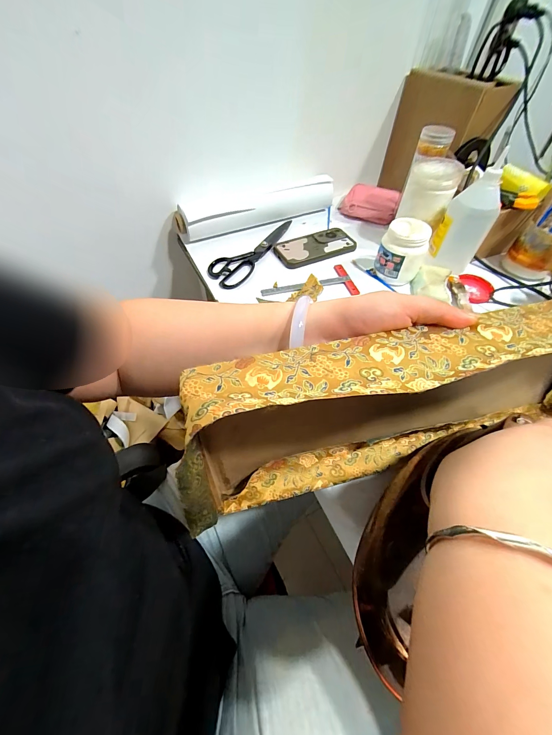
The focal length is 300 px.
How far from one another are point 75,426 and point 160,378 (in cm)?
10.2

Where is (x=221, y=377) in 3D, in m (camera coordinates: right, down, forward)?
(-0.040, 0.008, 0.216)

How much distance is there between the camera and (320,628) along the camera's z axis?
36.7cm

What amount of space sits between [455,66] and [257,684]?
3.543 feet

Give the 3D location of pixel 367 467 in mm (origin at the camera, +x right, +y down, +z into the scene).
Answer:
(103, 113, 333)

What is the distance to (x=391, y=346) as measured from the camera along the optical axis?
23.4cm

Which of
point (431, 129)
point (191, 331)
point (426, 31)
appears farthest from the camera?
point (426, 31)

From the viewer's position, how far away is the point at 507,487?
0.143m

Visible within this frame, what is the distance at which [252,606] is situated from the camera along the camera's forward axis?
1.390ft

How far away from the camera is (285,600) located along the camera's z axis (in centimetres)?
43.7

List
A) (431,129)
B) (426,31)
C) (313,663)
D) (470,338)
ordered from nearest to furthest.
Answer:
(470,338)
(313,663)
(431,129)
(426,31)

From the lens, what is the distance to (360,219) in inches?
27.10

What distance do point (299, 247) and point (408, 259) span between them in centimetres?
21.4

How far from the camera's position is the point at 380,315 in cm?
24.9

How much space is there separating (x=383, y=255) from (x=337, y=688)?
0.588 meters

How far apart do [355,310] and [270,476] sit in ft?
0.638

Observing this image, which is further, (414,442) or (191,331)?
(414,442)

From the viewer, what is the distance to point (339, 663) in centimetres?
33.4

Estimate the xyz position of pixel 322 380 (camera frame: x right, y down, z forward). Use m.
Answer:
(0.033, 0.009, 0.210)

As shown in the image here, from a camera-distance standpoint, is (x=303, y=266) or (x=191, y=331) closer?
(x=191, y=331)

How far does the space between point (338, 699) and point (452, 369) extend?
0.370 metres

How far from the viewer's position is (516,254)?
54.6 cm

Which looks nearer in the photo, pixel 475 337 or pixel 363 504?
pixel 475 337
